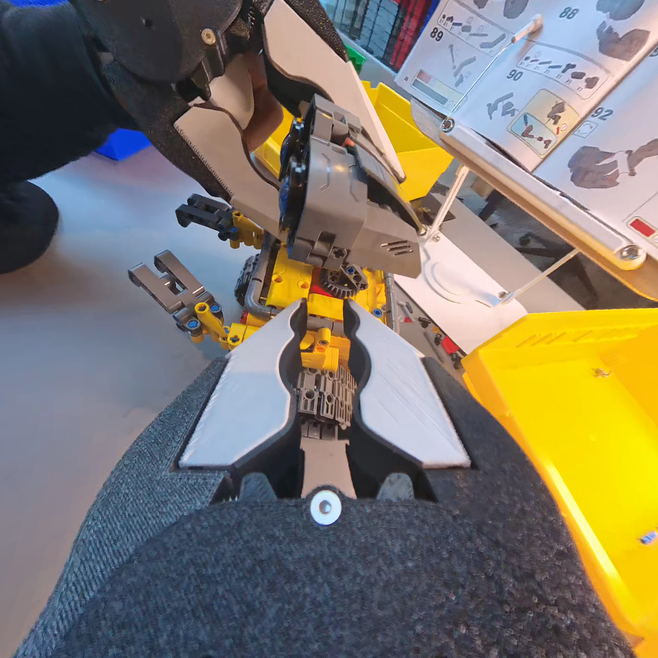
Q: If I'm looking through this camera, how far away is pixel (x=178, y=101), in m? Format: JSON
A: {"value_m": 0.132}
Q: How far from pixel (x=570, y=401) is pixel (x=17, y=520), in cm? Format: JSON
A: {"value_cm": 50.8}
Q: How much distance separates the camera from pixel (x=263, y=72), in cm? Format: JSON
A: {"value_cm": 16.3}
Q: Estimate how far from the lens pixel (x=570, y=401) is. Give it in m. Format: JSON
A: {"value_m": 0.336}
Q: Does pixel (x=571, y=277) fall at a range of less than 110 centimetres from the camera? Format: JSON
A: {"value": false}
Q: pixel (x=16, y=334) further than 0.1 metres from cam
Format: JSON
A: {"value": true}
